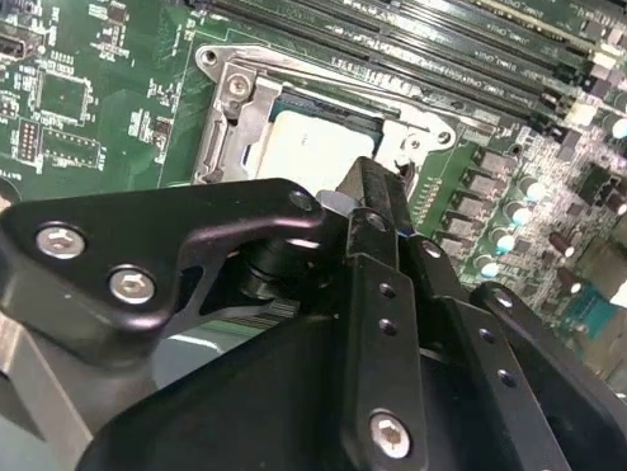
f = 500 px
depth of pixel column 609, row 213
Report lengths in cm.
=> 22.5 cm
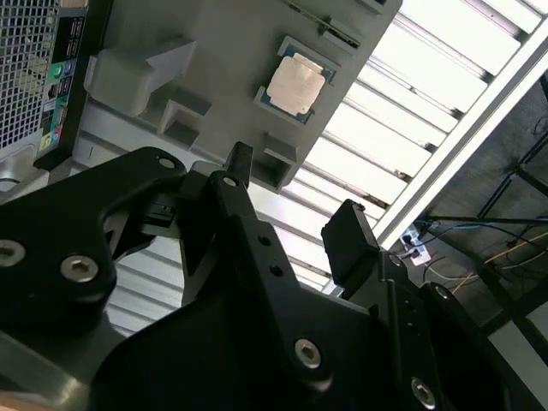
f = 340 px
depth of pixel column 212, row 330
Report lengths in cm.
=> 6.7 cm
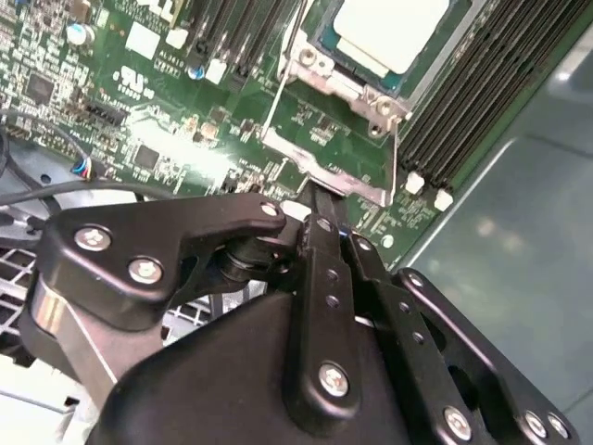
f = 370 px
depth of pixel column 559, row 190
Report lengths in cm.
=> 16.0 cm
